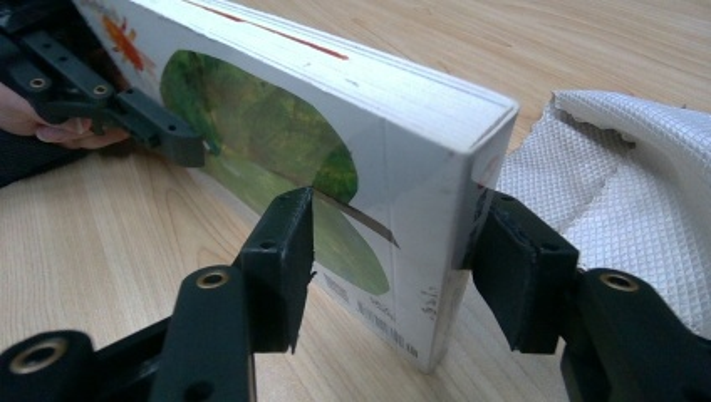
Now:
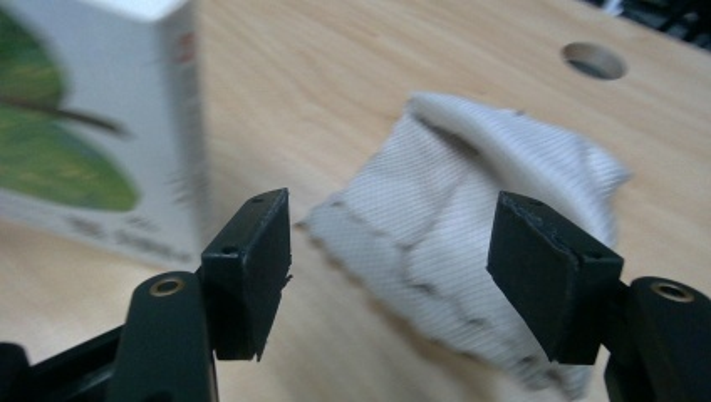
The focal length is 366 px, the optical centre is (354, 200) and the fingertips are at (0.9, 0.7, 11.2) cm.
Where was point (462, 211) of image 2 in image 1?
[615, 201]
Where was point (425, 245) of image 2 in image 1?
[572, 231]
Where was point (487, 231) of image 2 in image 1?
[649, 221]
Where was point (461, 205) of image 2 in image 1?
[613, 196]
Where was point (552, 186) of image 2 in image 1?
out of view
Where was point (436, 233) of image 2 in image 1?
[586, 221]
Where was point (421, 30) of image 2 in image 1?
[557, 39]
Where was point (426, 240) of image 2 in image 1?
[575, 226]
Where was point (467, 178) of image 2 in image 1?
[617, 171]
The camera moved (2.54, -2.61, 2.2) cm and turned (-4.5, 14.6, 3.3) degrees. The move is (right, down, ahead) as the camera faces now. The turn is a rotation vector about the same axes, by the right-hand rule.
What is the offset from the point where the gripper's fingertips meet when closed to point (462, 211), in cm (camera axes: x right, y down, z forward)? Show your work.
Same point in image 1: (615, 201)
Lens distortion: small
With the camera's turn undone = (615, 201) rotated by (4.5, -14.6, -3.3) degrees = (493, 163)
Shift in y = 163 − 211 = -48 px
Pixels from centre = 163 − 200 = -37 px
Depth = (focal length × move down − pixels from centre × move ahead) / shift = (366 × (-2.61) − (-37) × 2.2) / (-48) = (-955.26 − (-81.4)) / (-48) = -873.86 / (-48) = 18.2 cm
Right of the camera = (x − centre x) × depth / focal length = (462 − 354) × 18.2 / 366 = 5.4 cm
Down from the camera = (y − centre y) × depth / focal length = (211 − 200) × 18.2 / 366 = 0.5 cm
From the fingertips = (right, down, depth) − fingertips = (5.4, 0.5, 18.2) − (0.9, 0.7, 11.2) = (4.5, -0.2, 7.0) cm
Between the fingers? no
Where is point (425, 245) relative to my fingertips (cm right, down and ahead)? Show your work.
Same point in image 1: (572, 231)
Lens distortion: small
With the camera's turn undone = (572, 231) rotated by (4.5, -14.6, -3.3) degrees = (460, 192)
Shift in y = 192 − 245 = -53 px
Pixels from centre = 192 − 200 = -8 px
Depth = (focal length × move down − pixels from centre × move ahead) / shift = (366 × (-2.61) − (-8) × 2.2) / (-53) = (-955.26 − (-17.6)) / (-53) = -937.66 / (-53) = 17.7 cm
Right of the camera = (x − centre x) × depth / focal length = (425 − 354) × 17.7 / 366 = 3.4 cm
Down from the camera = (y − centre y) × depth / focal length = (245 − 200) × 17.7 / 366 = 2.2 cm
From the fingertips = (right, down, depth) − fingertips = (3.4, 2.2, 17.7) − (0.9, 0.7, 11.2) = (2.5, 1.5, 6.5) cm
Between the fingers? no
